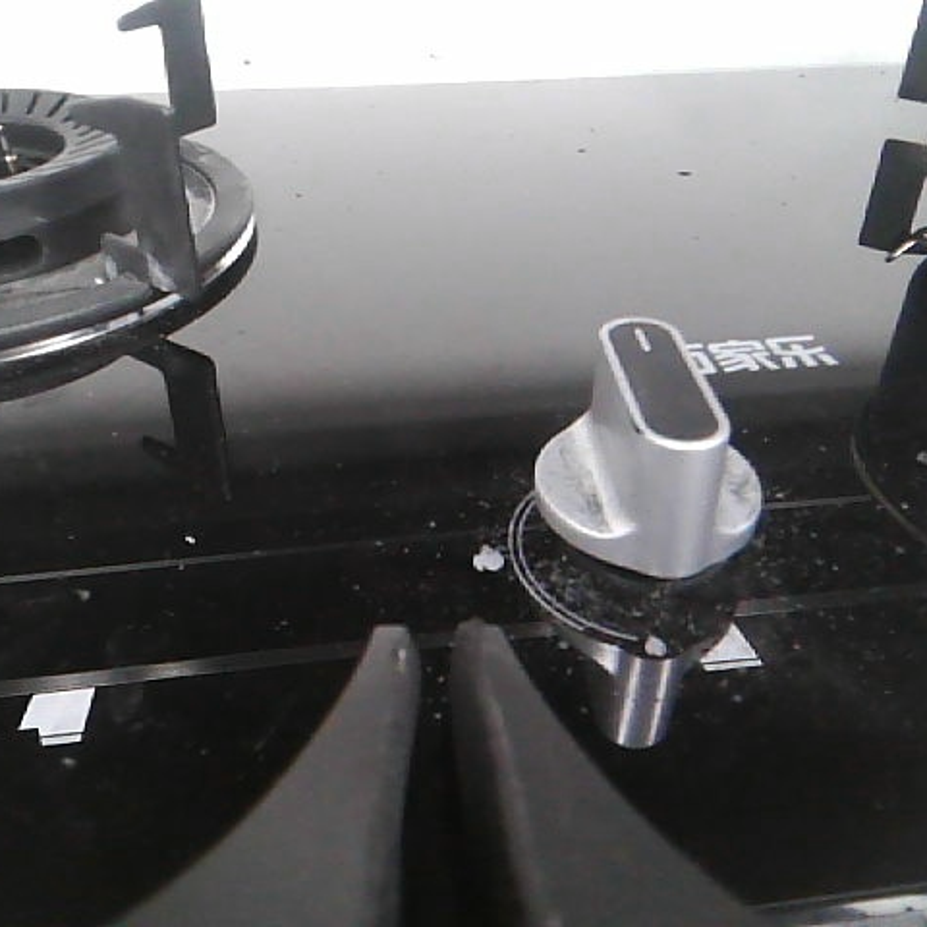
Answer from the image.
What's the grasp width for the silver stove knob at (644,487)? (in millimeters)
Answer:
Roughly 37mm.
